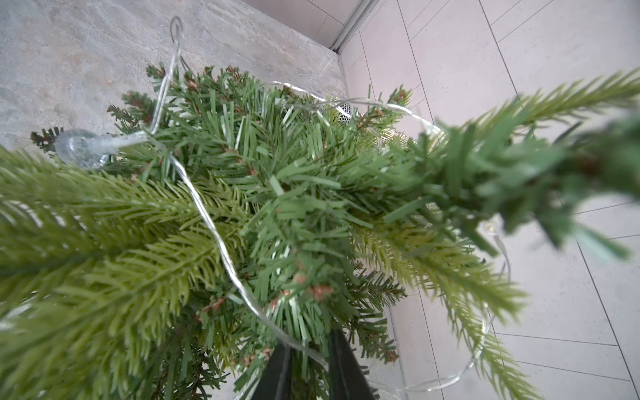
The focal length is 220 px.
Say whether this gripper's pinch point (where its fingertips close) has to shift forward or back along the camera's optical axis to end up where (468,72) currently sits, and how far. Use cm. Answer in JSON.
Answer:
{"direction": "forward", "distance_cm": 33.0}

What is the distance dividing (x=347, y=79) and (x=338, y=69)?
0.06m

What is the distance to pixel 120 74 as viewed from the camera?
0.37 meters

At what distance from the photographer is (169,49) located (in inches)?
16.98

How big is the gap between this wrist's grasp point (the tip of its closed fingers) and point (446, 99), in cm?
52.8

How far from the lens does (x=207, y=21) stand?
1.644ft

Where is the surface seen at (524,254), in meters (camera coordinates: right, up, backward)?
(0.340, -0.063, -0.354)

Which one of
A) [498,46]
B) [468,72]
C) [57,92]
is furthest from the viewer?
[468,72]

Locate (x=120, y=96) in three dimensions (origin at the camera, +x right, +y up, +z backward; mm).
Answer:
(-306, 175, -361)

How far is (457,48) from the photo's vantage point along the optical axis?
1.454 ft

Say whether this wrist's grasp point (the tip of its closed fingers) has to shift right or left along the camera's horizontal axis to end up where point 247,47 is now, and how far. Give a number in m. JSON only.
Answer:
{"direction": "left", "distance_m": 0.154}

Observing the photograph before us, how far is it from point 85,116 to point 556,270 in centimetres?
72.0

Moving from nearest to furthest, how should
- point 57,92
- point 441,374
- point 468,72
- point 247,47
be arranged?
point 57,92, point 468,72, point 441,374, point 247,47

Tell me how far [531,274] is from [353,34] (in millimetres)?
722

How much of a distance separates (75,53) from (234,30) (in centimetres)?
31.6

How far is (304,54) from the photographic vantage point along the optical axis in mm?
662

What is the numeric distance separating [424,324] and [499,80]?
17.98 inches

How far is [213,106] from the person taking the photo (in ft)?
0.38

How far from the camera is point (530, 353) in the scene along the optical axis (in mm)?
348

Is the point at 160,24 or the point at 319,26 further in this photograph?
the point at 319,26

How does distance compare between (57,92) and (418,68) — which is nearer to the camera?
(57,92)

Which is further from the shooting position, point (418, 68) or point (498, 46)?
point (418, 68)

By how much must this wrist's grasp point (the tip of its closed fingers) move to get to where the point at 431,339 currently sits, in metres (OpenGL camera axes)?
(0.255, -0.200, -0.376)

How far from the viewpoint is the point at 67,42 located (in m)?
0.34

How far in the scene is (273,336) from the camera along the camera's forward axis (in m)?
0.09

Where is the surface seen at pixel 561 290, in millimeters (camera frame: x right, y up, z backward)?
(363, -105, -322)

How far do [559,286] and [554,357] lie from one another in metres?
0.10
